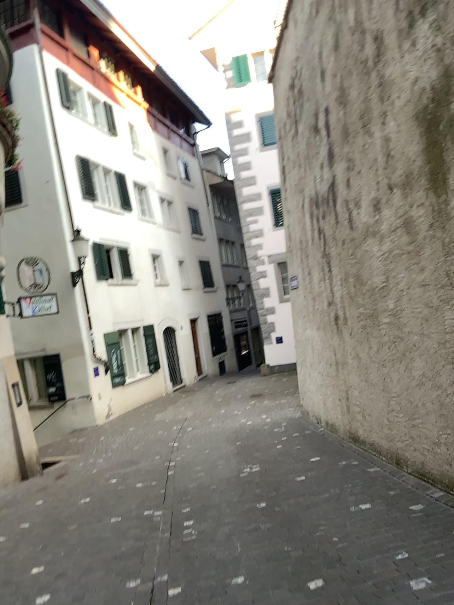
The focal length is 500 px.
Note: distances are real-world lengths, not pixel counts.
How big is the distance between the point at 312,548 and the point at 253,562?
400 mm

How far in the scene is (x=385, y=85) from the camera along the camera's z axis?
4.30m

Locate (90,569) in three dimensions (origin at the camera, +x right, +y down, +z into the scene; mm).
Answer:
(-970, 1953, 3594)

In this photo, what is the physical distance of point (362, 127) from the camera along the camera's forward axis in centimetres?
495

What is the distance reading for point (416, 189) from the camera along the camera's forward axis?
388cm

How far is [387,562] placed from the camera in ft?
9.48

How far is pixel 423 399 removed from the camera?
4293 mm

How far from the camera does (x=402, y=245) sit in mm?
4180

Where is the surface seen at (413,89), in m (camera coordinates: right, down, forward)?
(1.40, -1.54, 3.76)

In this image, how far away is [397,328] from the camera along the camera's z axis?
4426 mm

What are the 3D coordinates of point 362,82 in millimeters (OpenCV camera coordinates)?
(1307, -2052, 4848)

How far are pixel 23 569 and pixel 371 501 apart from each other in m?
2.69

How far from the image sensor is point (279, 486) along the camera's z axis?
4.84 m

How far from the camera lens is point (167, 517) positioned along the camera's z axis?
4.52 m
